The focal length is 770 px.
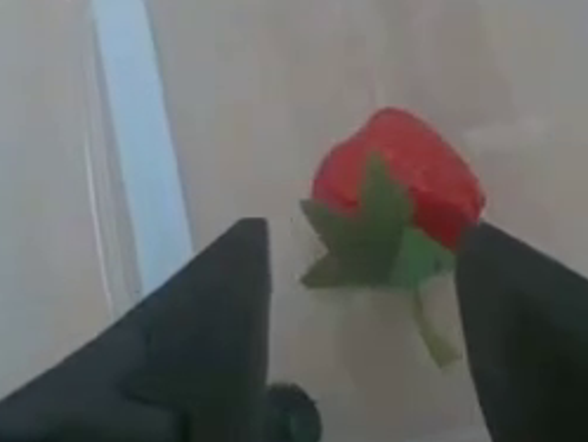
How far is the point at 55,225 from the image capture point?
0.167 meters

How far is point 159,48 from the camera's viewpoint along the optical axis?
17.5cm

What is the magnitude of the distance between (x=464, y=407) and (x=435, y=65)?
74mm

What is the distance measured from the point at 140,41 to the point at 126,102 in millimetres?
15

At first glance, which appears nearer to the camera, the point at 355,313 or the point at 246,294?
the point at 246,294

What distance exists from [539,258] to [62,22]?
5.06 inches

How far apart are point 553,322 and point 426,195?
5.4cm

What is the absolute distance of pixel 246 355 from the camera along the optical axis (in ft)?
0.302

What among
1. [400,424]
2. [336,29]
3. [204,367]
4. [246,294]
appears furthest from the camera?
[336,29]

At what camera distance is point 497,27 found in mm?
173

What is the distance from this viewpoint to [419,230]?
133mm

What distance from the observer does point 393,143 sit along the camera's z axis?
139 mm

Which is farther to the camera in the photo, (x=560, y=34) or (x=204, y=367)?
(x=560, y=34)

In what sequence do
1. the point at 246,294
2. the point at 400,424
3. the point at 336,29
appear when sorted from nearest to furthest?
1. the point at 246,294
2. the point at 400,424
3. the point at 336,29

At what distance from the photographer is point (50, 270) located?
0.540 feet

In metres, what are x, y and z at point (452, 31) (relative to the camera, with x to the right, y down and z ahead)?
(0.036, -0.044, 0.173)

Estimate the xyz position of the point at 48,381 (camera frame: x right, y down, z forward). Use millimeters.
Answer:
(-21, 13, 65)

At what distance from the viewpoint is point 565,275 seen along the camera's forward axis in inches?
3.63

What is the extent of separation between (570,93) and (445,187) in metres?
0.055

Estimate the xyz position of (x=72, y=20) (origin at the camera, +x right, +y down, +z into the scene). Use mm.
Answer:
(-53, -48, 178)

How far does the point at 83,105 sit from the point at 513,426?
0.121 m

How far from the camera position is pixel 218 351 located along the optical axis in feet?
0.247

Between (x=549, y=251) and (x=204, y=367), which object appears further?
(x=549, y=251)
